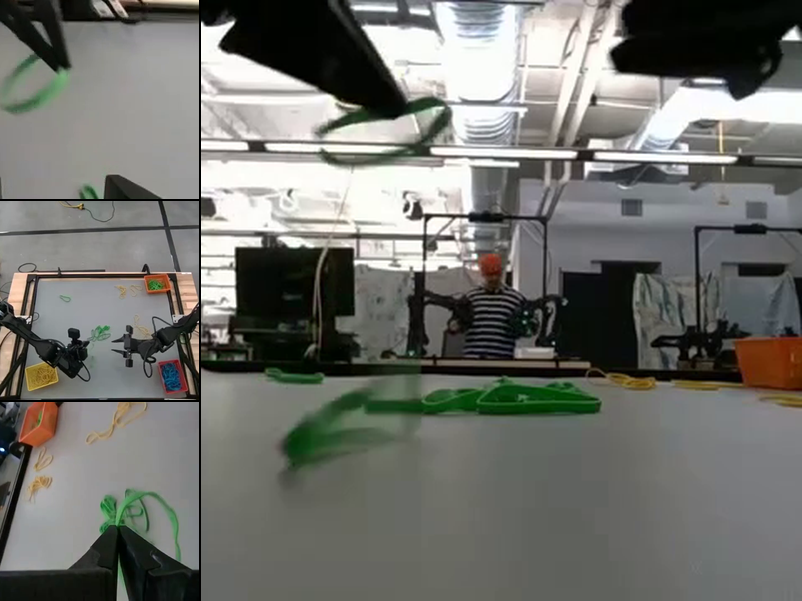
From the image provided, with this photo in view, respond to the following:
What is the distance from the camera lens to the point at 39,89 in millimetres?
439

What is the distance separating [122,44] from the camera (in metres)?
0.580

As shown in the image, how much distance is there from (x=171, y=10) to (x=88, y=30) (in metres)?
0.199

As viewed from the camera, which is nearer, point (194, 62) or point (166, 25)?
point (194, 62)

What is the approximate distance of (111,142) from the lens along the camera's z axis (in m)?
0.393

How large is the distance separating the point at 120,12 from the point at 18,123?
0.330 meters

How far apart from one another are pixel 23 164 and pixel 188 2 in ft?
1.734

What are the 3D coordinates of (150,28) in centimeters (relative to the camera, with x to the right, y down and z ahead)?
(8.3, -12.1, 64.4)

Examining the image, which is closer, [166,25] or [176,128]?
[176,128]

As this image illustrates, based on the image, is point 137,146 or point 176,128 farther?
point 176,128

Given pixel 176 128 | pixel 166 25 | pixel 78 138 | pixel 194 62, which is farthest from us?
pixel 166 25

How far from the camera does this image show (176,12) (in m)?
0.717

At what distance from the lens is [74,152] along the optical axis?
367 millimetres

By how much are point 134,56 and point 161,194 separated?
0.256m

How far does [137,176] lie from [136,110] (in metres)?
0.108

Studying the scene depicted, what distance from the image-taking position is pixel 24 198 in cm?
30.6

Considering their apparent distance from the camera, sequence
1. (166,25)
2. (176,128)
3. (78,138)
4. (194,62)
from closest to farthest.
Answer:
1. (78,138)
2. (176,128)
3. (194,62)
4. (166,25)

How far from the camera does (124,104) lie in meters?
0.454

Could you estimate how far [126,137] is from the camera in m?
0.407

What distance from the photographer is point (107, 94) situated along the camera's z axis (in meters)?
0.463

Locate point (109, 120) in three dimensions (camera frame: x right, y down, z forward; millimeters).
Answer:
(10, 25, 423)

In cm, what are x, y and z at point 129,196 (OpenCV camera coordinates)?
(0.7, 2.5, 9.1)

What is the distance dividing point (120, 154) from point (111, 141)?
0.019m
